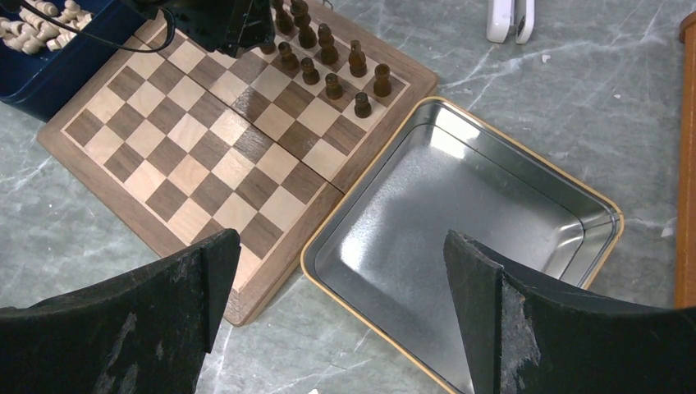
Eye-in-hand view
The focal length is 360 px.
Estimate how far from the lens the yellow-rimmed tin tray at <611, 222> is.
I'd estimate 27.0 cm.
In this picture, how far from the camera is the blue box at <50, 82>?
Somewhere near 33.8 cm.
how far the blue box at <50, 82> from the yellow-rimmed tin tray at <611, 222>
I'd say 51.0 cm.
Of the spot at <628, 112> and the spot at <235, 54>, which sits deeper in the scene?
The spot at <628, 112> is farther.
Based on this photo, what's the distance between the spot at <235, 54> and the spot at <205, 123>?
10.5 cm
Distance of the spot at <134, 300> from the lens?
I'd estimate 8.1 cm.
